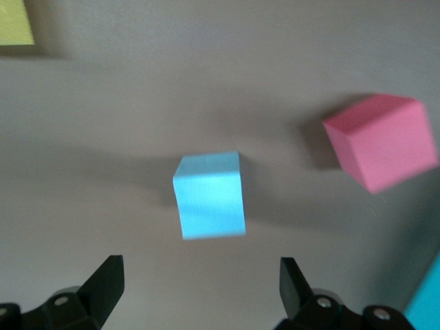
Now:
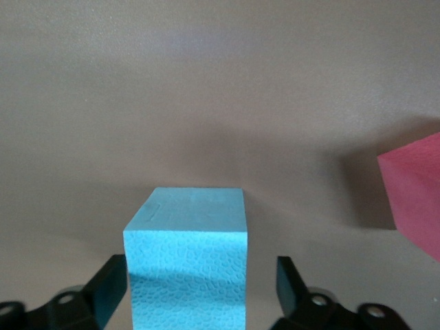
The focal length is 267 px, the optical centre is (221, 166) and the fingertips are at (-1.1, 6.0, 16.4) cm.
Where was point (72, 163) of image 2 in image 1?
[127, 145]
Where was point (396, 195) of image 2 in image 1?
[338, 148]
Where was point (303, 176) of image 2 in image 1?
[277, 139]
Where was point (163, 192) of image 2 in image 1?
[188, 159]
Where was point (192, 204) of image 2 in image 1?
[207, 164]
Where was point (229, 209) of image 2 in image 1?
[230, 164]
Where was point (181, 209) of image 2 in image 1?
[202, 166]
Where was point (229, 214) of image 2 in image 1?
[230, 166]
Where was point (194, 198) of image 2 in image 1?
[208, 160]
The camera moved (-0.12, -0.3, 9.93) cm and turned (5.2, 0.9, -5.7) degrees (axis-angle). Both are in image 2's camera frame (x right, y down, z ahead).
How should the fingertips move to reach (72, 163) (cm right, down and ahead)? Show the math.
Same point in image 1: (127, 145)
Lens distortion: small
Without the rotation = (127, 145) rotated by (-5.2, -0.9, 5.7) degrees = (124, 160)
Shift in x = 124 − 72 = 52 px
Pixels from centre = 124 − 221 = -97 px
Depth = (focal length × move right − pixels from centre × move ahead) ÷ shift = (267 × (-0.12) − (-97) × 9.93) ÷ 52 = (-32.04 − (-963.21)) ÷ 52 = 931.17 ÷ 52 = 17.9 cm
Right of the camera = (x − centre x) × depth ÷ focal length = (72 − 221) × 17.9 ÷ 267 = -10.0 cm
Down from the camera = (y − centre y) × depth ÷ focal length = (163 − 166) × 17.9 ÷ 267 = -0.2 cm
Offset = (right, down, depth) − fingertips = (-10.0, -0.2, 17.9) − (-1.1, 6.0, 16.4) = (-8.9, -6.2, 1.5) cm
Between the fingers? no
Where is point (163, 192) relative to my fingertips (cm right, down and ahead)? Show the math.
Same point in image 1: (188, 159)
Lens distortion: small
Without the rotation = (188, 159) rotated by (-5.2, -0.9, 5.7) degrees = (183, 180)
Shift in x = 183 − 163 = 20 px
Pixels from centre = 183 − 221 = -38 px
Depth = (focal length × move right − pixels from centre × move ahead) ÷ shift = (267 × (-0.12) − (-38) × 9.93) ÷ 20 = (-32.04 − (-377.34)) ÷ 20 = 345.3 ÷ 20 = 17.3 cm
Right of the camera = (x − centre x) × depth ÷ focal length = (163 − 221) × 17.3 ÷ 267 = -3.8 cm
Down from the camera = (y − centre y) × depth ÷ focal length = (192 − 166) × 17.3 ÷ 267 = 1.7 cm
Offset = (right, down, depth) − fingertips = (-3.8, 1.7, 17.3) − (-1.1, 6.0, 16.4) = (-2.7, -4.3, 0.9) cm
Between the fingers? no
